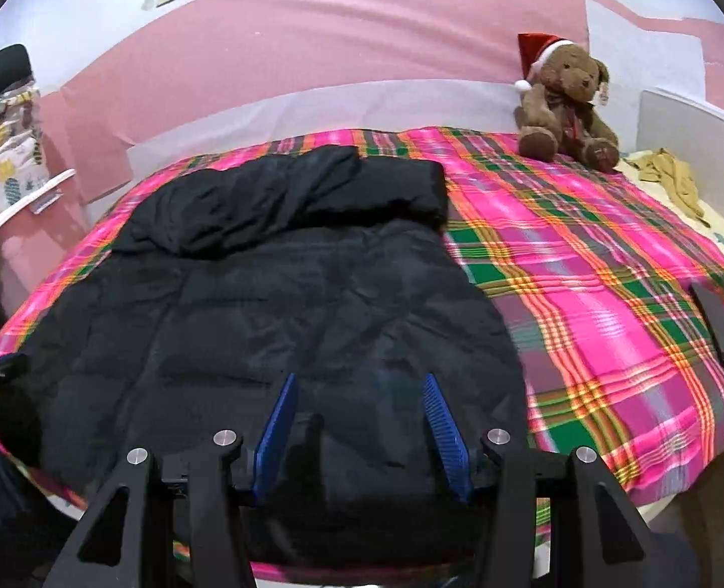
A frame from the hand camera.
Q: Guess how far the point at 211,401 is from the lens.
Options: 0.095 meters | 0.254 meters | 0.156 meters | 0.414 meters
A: 0.156 meters
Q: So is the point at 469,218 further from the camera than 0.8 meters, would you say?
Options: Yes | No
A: No
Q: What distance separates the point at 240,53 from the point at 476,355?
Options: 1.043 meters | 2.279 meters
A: 1.043 meters
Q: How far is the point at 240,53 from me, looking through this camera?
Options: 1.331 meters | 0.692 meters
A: 0.692 meters
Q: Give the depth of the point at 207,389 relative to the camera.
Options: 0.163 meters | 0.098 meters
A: 0.163 meters
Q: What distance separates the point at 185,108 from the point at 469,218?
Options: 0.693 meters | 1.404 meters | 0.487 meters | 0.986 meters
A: 0.986 meters
